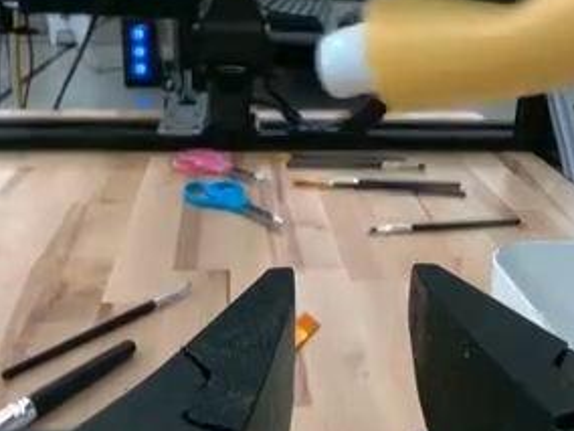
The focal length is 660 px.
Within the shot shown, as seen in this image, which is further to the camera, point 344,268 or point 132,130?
point 132,130

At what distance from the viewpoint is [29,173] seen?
66.2 centimetres

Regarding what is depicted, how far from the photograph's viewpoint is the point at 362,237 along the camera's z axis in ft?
1.781

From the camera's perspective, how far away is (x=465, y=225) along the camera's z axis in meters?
0.566

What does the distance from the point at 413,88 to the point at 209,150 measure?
533mm

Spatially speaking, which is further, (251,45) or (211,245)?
(251,45)

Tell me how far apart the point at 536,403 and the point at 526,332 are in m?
0.018

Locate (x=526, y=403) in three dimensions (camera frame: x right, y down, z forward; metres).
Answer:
(0.024, 0.018, 0.065)

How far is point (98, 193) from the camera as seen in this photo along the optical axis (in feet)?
2.022

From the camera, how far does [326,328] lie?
422 millimetres

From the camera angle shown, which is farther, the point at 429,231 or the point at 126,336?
the point at 429,231

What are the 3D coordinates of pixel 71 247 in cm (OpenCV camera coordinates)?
(-16.8, 2.5, 51.4)

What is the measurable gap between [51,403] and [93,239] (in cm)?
20.1

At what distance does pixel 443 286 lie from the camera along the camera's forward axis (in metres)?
0.097

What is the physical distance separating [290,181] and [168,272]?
0.209m

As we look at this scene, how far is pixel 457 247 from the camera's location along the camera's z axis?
532 mm

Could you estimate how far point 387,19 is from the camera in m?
0.211

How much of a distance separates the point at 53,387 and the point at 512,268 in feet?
0.832

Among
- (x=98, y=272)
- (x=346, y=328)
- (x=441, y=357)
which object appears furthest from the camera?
(x=98, y=272)

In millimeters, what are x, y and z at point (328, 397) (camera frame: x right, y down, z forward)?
(23, 98, 360)

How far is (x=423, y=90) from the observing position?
214mm

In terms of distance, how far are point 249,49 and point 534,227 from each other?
33.6 cm

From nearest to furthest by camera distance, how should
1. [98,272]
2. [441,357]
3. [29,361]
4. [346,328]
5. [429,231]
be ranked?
[441,357] → [29,361] → [346,328] → [98,272] → [429,231]
